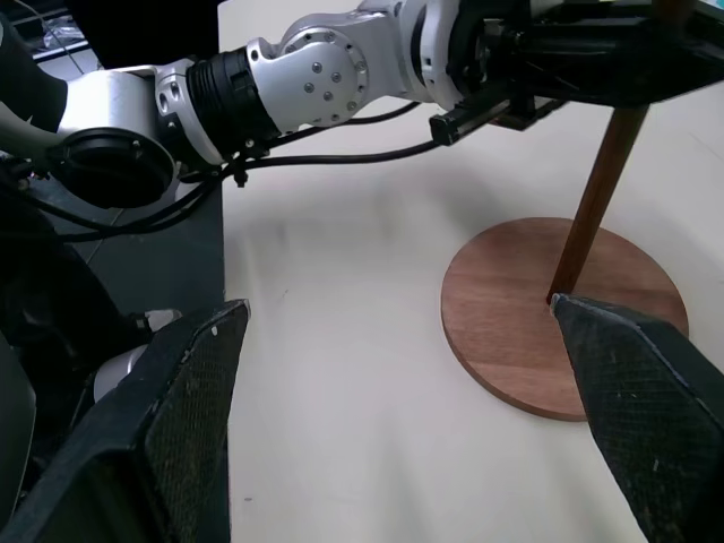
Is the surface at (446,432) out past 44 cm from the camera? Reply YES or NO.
NO
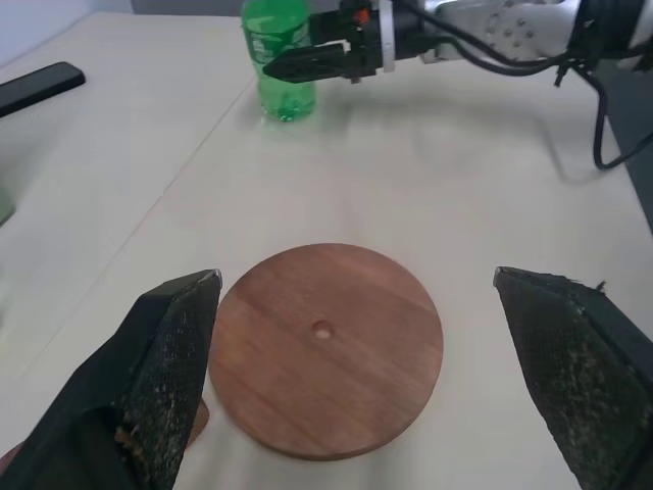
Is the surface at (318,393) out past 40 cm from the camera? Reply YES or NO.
NO
